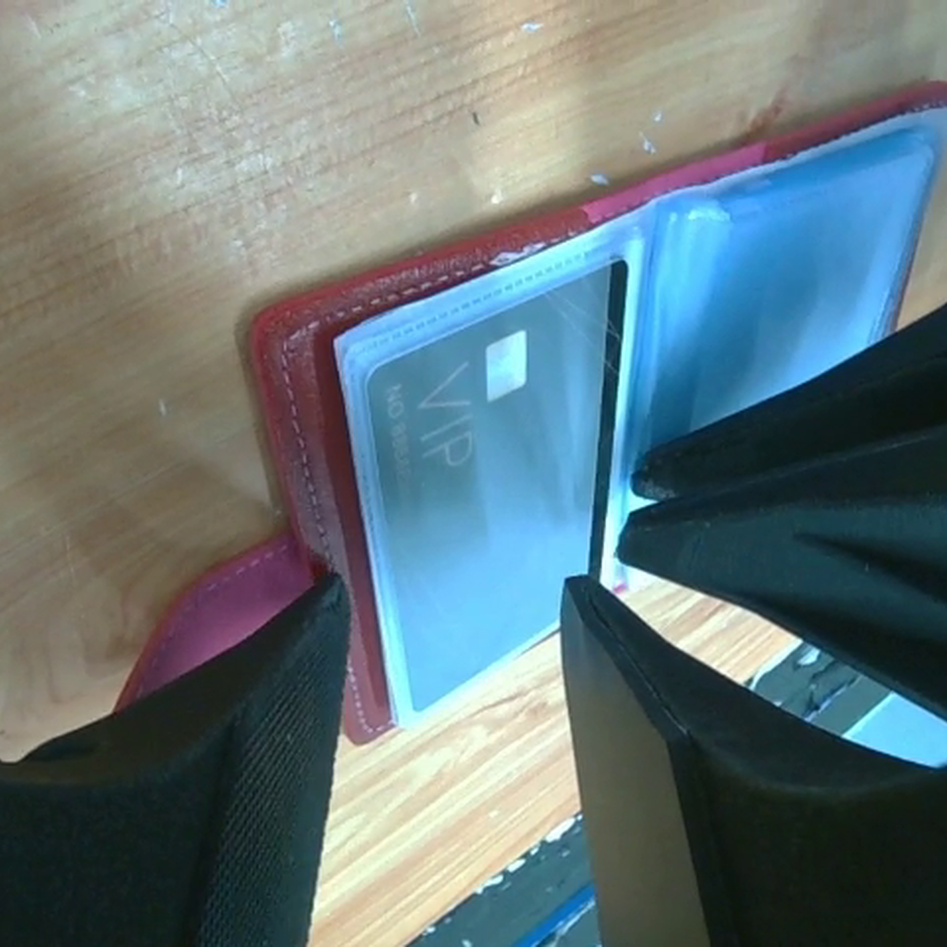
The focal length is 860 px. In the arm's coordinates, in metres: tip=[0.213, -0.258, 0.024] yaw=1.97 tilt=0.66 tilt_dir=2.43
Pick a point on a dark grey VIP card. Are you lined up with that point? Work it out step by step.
Dark grey VIP card: pixel (472, 474)
Spot straight below the gripper: (420, 557)
Error right in the picture ≈ 0.010 m
Error up in the picture ≈ 0.015 m
Picture right, in the arm's axes = (cos(yaw), sin(yaw)) = (cos(1.97), sin(1.97)) = (-0.389, 0.921)
Picture up, in the arm's axes = (-sin(yaw), cos(yaw)) = (-0.921, -0.389)
Move = error right × picture right + error up × picture up = 0.010 × (-0.389, 0.921) + 0.015 × (-0.921, -0.389) = (-0.018, 0.003) m
New position = tip + move = (0.213, -0.258) + (-0.018, 0.003) = (0.195, -0.255) m
Length of the move = √((-0.018)² + 0.003²) = 0.018 m
Lined up (within 0.02 m)? 0.018 < 0.02, so yes
